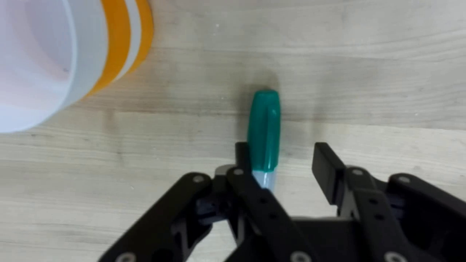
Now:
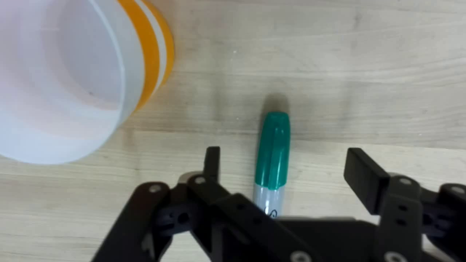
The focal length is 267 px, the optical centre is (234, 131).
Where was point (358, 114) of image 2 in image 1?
[349, 92]
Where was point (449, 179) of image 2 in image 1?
[447, 162]
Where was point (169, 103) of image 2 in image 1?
[150, 82]
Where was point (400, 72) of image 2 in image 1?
[394, 46]
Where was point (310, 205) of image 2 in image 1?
[300, 190]
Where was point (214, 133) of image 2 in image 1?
[198, 113]
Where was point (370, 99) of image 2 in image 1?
[363, 77]
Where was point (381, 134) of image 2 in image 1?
[375, 114]
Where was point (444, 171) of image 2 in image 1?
[443, 154]
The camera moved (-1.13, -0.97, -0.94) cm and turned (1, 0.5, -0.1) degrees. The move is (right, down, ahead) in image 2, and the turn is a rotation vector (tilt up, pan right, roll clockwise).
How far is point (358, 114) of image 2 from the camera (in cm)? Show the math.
In image 1: (349, 92)
Lens distortion: small
With the camera's turn undone = (349, 92) rotated by (-1, -0.5, 0.1) degrees = (346, 97)
Disparity in y = 97 - 114 = -17 px
Pixels from centre = 97 - 131 = -34 px
Depth = (focal length * move down - pixels from centre * move ahead) / disparity = (267 * (-0.97) - (-34) * (-0.94)) / (-17) = (-258.99 - 31.96) / (-17) = -290.95 / (-17) = 17.1 cm
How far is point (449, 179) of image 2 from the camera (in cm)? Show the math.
In image 1: (447, 162)
Lens distortion: small
With the camera's turn undone = (447, 162) rotated by (-1, -0.5, 0.1) degrees = (444, 167)
Disparity in y = 167 - 179 = -12 px
Pixels from centre = 167 - 131 = 36 px
Depth = (focal length * move down - pixels from centre * move ahead) / disparity = (267 * (-0.97) - 36 * (-0.94)) / (-12) = (-258.99 - (-33.84)) / (-12) = -225.15 / (-12) = 18.8 cm
